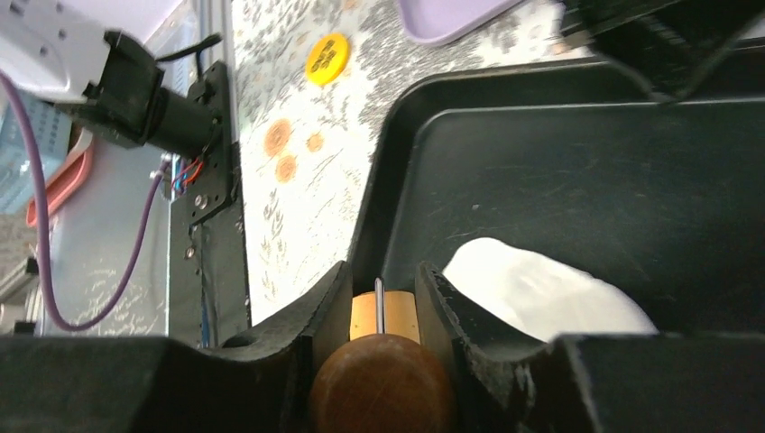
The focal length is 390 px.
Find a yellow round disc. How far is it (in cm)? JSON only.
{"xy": [330, 53], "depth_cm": 35.5}
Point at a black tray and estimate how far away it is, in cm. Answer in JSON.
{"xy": [532, 157], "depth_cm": 23.0}
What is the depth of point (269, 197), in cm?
36.2
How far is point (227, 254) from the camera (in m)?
0.374
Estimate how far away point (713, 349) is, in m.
0.033
